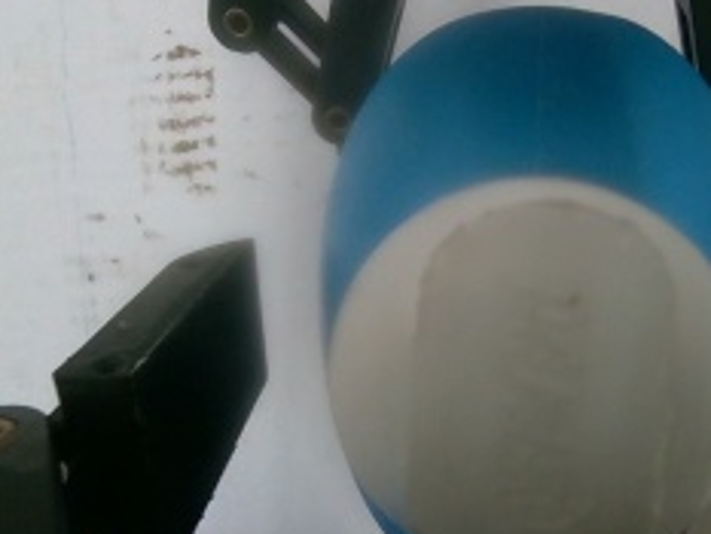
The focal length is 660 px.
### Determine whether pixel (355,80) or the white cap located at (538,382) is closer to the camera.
The white cap located at (538,382).

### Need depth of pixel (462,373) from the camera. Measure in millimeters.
Around 67 mm.

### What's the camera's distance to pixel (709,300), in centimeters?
Around 6.1 cm.

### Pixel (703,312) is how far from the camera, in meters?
Around 0.061 m.

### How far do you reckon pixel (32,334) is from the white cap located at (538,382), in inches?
Around 14.3 in.

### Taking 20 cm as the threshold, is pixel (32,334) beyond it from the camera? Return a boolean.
True

